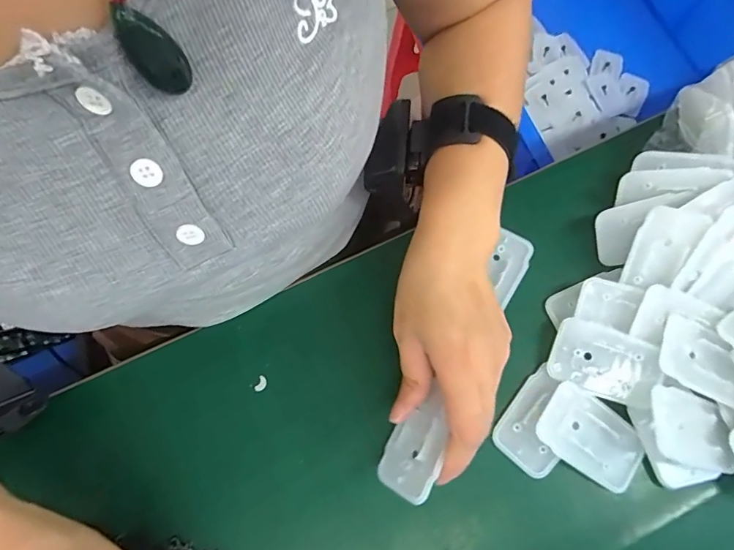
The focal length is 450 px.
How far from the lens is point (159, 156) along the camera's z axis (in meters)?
0.172

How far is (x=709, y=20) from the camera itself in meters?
0.608

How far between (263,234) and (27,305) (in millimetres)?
104

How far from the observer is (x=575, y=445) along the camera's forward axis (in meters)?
0.284

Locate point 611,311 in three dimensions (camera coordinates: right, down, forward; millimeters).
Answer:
(166, 25, 304)

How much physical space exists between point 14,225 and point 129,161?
2.06 inches

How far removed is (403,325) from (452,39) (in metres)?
0.204

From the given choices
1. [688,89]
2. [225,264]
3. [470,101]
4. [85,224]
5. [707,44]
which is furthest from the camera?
[707,44]

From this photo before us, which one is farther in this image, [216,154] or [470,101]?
[470,101]

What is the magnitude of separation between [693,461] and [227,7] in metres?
0.347

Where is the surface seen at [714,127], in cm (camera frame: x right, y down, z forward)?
(23.8, -10.1, 30.5)

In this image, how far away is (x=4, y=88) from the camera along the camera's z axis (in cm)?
14.4

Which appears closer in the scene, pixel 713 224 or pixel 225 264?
pixel 225 264

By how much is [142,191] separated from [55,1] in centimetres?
6.5

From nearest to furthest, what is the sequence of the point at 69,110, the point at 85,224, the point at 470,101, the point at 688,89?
the point at 69,110 < the point at 85,224 < the point at 470,101 < the point at 688,89

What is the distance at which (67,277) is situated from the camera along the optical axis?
190 mm

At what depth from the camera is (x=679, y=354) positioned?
0.955 ft

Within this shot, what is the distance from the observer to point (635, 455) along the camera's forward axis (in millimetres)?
285

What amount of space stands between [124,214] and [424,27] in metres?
0.254

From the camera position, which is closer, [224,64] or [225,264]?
[224,64]

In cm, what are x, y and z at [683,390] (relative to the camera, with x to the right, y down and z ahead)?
(20.1, 7.4, 28.4)

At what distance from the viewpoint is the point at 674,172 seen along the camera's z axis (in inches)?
12.39

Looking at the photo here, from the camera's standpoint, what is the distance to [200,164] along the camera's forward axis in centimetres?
18.4
